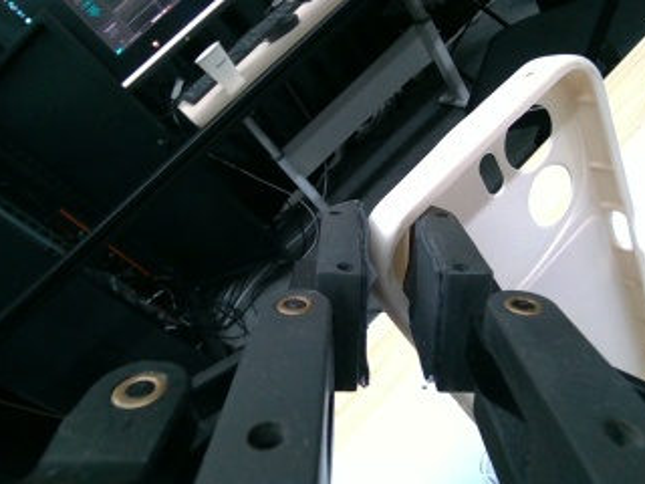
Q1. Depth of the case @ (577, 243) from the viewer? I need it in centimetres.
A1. About 13.5 centimetres

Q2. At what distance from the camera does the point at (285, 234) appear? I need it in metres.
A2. About 1.875 metres

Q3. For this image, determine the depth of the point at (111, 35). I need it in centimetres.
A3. About 125.7 centimetres

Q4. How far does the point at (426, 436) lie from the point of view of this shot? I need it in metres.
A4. About 0.311 metres

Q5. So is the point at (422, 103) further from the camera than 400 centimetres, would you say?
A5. Nope

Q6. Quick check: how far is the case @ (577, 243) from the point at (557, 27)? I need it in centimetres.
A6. About 100.8 centimetres

